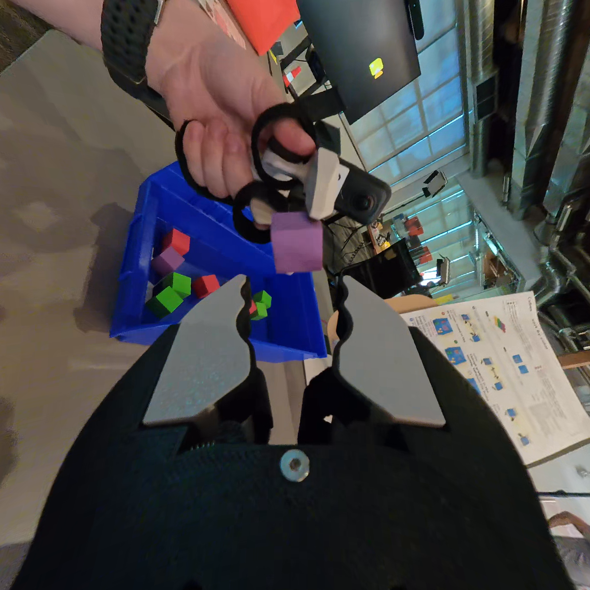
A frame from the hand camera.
Of the spot at (555, 390) and the spot at (3, 45), the one farther from the camera is the spot at (3, 45).
A straight line from the spot at (3, 45) to the spot at (486, 145) would be 633.4 cm long.
The spot at (355, 396) lies at a distance from the spot at (555, 390) of about 64.7 cm.
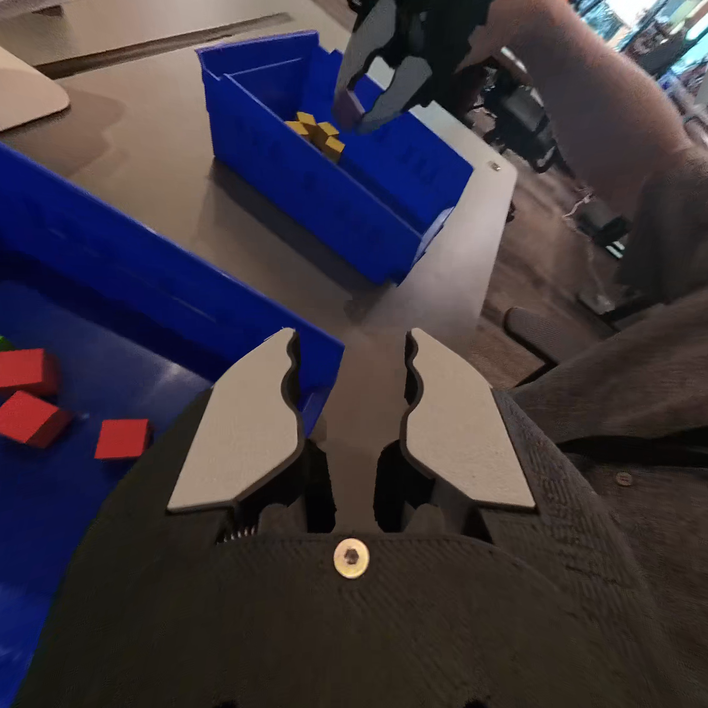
Of the spot at (21, 659) and the spot at (440, 249), the one farther from the camera is the spot at (440, 249).
A straight line from the spot at (347, 497) to the spot at (59, 398) would be 23.6 cm long.
The spot at (440, 249) lies at a distance from the spot at (125, 483) of about 49.9 cm.
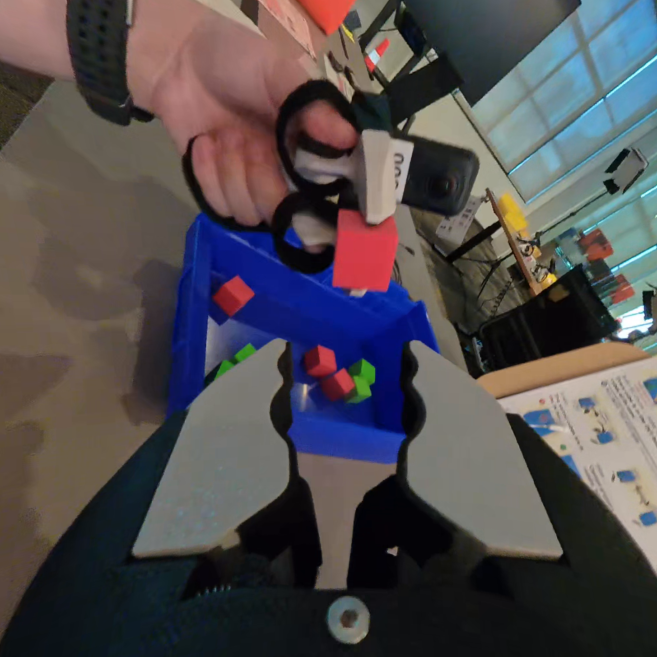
Of the spot at (208, 485) and the spot at (627, 17), the one farther from the camera is the spot at (627, 17).
A straight line from the spot at (598, 38) to the spot at (627, 17) would be 28.8 cm long.
The spot at (198, 366) lies at a distance from the spot at (442, 94) of about 221.3 cm.
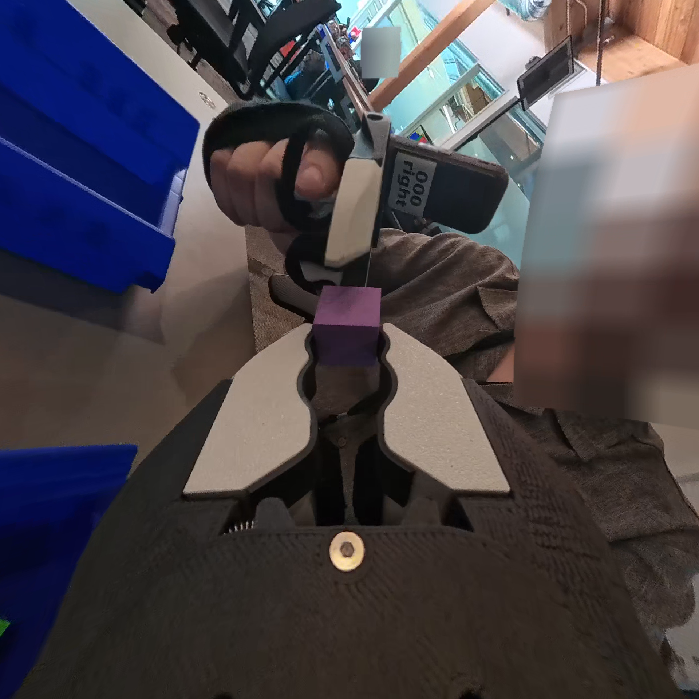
Of the spot at (682, 13) and the spot at (531, 60), the one farther from the camera is the spot at (531, 60).
A straight line from the spot at (582, 23) to the spot at (682, 13) would be 104.4 cm long.
The spot at (34, 560) lies at a distance from the spot at (696, 587) of about 407.6 cm.
